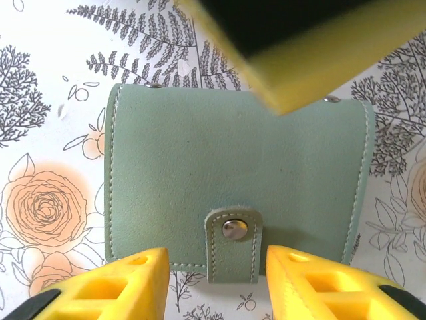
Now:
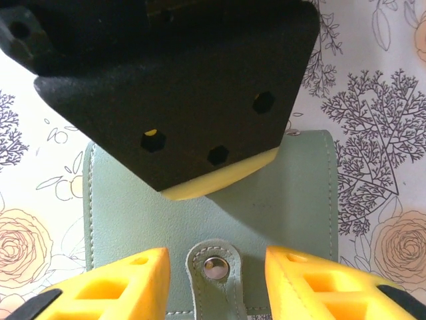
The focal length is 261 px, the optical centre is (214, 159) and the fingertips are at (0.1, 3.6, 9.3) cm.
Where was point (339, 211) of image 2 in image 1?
[375, 153]
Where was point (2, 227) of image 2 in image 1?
[36, 189]
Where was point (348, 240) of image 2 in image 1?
[384, 181]
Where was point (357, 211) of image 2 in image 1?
[393, 150]
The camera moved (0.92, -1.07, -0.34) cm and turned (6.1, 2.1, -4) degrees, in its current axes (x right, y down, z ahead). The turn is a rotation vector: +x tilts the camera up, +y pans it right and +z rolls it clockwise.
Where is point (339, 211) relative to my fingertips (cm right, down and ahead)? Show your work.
Same point in image 1: (375, 153)
Lens distortion: small
Corrected for the turn = (375, 153) rotated by (-6.1, -2.1, 4) degrees = (362, 191)
Disparity in x = 362 − 339 = 23 px
Pixels from centre = 362 − 214 = 148 px
Depth = (focal length × move right − pixels from centre × move ahead) / disparity = (261 × 0.92 − 148 × (-0.34)) / 23 = (240.12 − (-50.32)) / 23 = 290.44 / 23 = 12.6 cm
Right of the camera = (x − centre x) × depth / focal length = (339 − 214) × 12.6 / 261 = 6.0 cm
Down from the camera = (y − centre y) × depth / focal length = (211 − 159) × 12.6 / 261 = 2.5 cm
Offset = (right, down, depth) − fingertips = (6.0, 2.5, 12.6) − (0.1, 3.6, 9.3) = (5.9, -1.1, 3.3) cm
Would closing now pinch that exact spot? no
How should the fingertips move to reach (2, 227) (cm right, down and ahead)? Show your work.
Same point in image 1: (36, 189)
Lens distortion: small
Corrected for the turn = (36, 189) rotated by (-6.1, -2.1, 4) degrees = (16, 205)
Disparity in y = 205 − 227 = -22 px
Pixels from centre = 205 − 159 = 46 px
Depth = (focal length × move down − pixels from centre × move ahead) / disparity = (261 × (-1.07) − 46 × (-0.34)) / (-22) = (-279.27 − (-15.64)) / (-22) = -263.63 / (-22) = 12.0 cm
Right of the camera ≈ -9.9 cm
Down from the camera ≈ 3.2 cm
Offset = (right, down, depth) − fingertips = (-9.9, 3.2, 12.0) − (0.1, 3.6, 9.3) = (-10.0, -0.4, 2.7) cm
Would closing now pinch that exact spot? no
